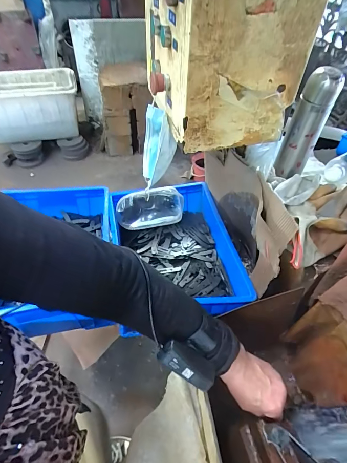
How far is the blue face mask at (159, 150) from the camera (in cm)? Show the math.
Edges: (154, 99), (146, 200)
Actual size ≈ 21.4 cm
Size in pixels = √((154 - 146)² + (200 - 99)²) = 101 px
Focal length ≈ 290 px
Depth = focal length × actual size / size in pixels = 290 × 21.4 / 101 = 61.4 cm
